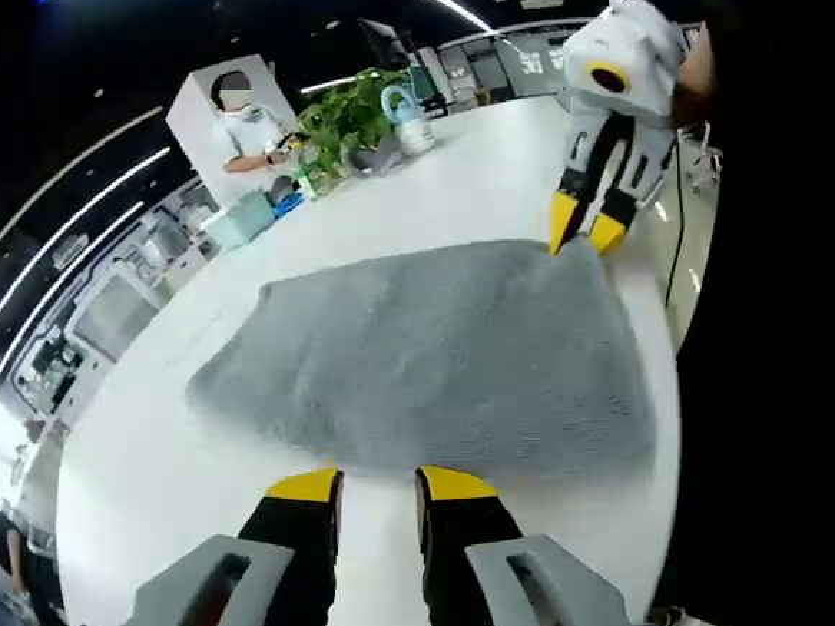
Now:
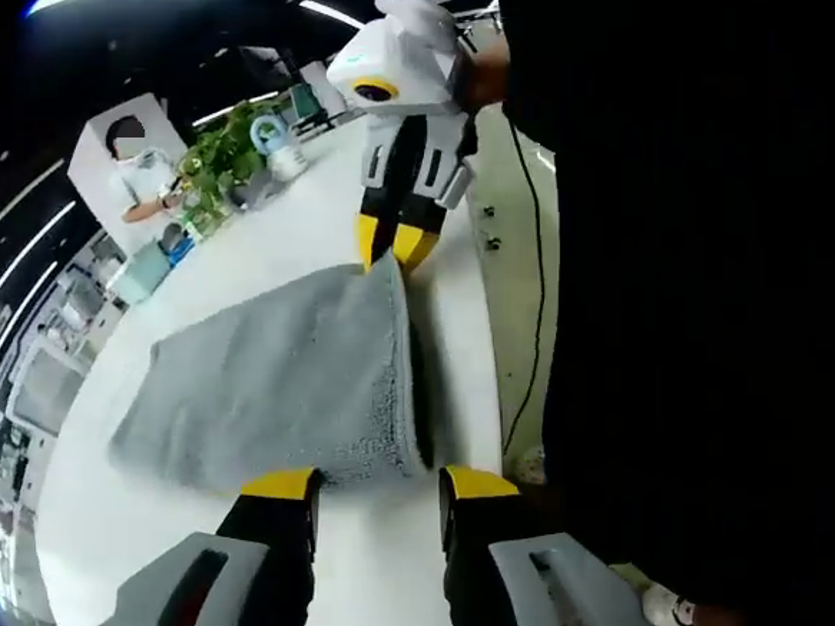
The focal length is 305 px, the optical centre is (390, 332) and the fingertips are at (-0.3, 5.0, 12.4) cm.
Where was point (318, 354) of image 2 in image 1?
[508, 319]
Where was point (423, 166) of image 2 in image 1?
[629, 166]
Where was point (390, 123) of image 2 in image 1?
[596, 114]
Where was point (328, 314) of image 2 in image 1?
[521, 285]
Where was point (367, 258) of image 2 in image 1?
[556, 237]
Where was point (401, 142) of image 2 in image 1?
[604, 135]
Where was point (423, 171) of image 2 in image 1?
[629, 171]
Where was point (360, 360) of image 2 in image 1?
[563, 338]
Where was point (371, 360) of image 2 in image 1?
[578, 340]
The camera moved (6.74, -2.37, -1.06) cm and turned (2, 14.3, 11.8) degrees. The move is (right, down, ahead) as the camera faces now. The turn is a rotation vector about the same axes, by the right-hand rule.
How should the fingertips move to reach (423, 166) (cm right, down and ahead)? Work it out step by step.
In image 1: (629, 166)
Lens distortion: too large to triangulate
Depth by eye ≈ 17.9 cm
Right of the camera ≈ 2.2 cm
Down from the camera ≈ -10.9 cm
From the fingertips = (right, down, depth) - fingertips = (2.2, -10.9, 17.9) - (-0.3, 5.0, 12.4) = (2.5, -15.9, 5.5) cm
If I closed now, would that point be between the fingertips? no
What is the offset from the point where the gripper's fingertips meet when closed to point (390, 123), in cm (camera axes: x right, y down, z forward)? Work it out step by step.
In image 1: (596, 114)
Lens distortion: too large to triangulate
Depth by eye ≈ 18.4 cm
Right of the camera ≈ 0.0 cm
Down from the camera ≈ -15.2 cm
From the fingertips = (right, down, depth) - fingertips = (0.0, -15.2, 18.4) - (-0.3, 5.0, 12.4) = (0.3, -20.2, 6.0) cm
If I closed now, would that point be between the fingertips? no
